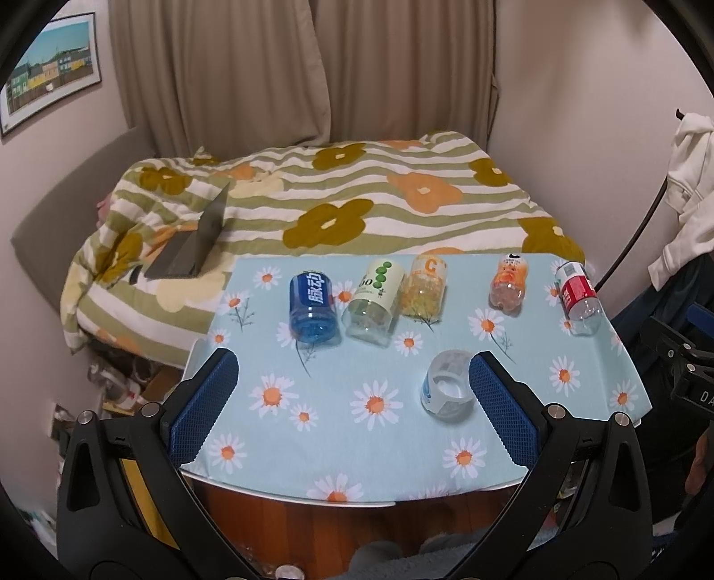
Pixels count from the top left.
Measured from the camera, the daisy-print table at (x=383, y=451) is 10.6 inches away.
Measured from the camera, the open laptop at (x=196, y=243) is 27.0 inches away.
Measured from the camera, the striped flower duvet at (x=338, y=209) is 36.4 inches away.
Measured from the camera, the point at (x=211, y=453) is 10.2 inches away.
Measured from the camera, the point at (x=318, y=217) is 36.3 inches away.
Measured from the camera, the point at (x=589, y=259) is 30.5 inches away.
